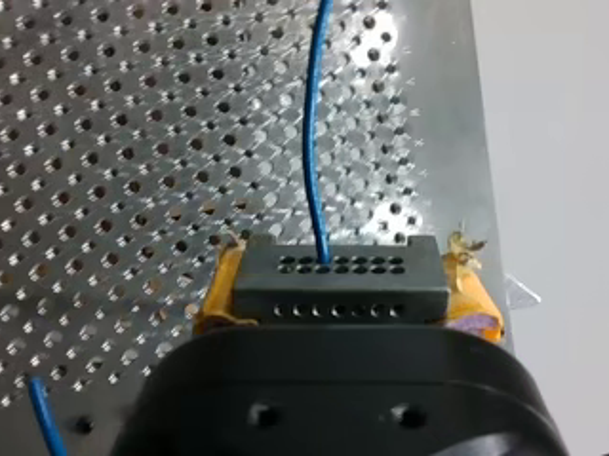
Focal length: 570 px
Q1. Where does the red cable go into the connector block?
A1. The cable is blue, not red; it goes into the top row of holes.

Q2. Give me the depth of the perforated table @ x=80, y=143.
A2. I'd say 0.361 metres.

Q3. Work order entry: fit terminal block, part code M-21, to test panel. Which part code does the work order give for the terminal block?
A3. The work order gives the part code M-21.

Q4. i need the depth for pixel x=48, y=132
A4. The depth is 0.362 metres.

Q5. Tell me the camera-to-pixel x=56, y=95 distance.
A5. I'd estimate 0.358 metres.

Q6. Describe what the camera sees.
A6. A shiny metal surface full of small holes fills most of the view, with a plain pale area to the right. A grey block with two rows of holes sits near the middle, with yellow-orange material on both sides of it and a cable running up from it. A black rounded part with two holes is in the foreground.

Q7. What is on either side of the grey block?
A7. Yellow-orange material

